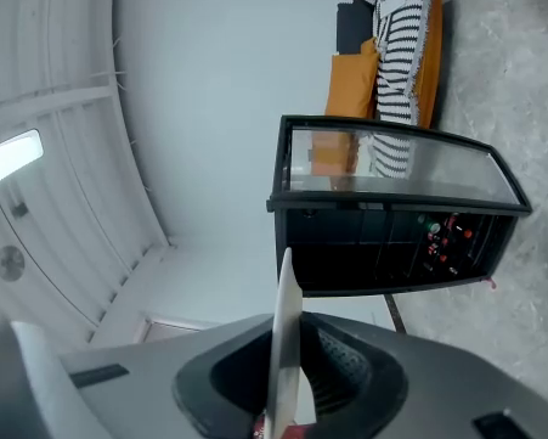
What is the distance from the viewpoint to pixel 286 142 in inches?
20.03

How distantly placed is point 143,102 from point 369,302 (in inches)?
112.93

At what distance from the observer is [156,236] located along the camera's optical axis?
2.086 m

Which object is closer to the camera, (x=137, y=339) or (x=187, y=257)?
(x=137, y=339)

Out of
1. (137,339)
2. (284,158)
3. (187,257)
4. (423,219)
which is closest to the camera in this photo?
(284,158)

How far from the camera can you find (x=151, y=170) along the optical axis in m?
1.763

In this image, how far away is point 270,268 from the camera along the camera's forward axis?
188.2 centimetres

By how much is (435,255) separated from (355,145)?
626mm

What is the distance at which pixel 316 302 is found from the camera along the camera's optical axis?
1.579 meters

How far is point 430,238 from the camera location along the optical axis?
0.677 meters

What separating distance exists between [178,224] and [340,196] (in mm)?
2154

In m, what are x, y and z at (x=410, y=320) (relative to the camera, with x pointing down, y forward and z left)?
(0.886, 1.228, -1.170)

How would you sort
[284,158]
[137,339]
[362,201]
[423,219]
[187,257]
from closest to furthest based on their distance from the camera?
[362,201] → [284,158] → [423,219] → [137,339] → [187,257]

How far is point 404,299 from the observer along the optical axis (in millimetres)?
1349

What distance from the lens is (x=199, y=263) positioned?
1.985 metres

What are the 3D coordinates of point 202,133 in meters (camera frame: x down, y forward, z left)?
(-0.771, 1.535, 0.651)

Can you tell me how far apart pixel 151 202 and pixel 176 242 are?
58.3cm

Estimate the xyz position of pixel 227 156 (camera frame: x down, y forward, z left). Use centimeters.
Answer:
(-57.8, 163.3, 42.7)

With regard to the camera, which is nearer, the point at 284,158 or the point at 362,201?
the point at 362,201

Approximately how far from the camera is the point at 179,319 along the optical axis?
145.7 cm

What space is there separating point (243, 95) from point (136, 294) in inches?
82.82

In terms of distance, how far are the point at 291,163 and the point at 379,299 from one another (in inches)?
68.28
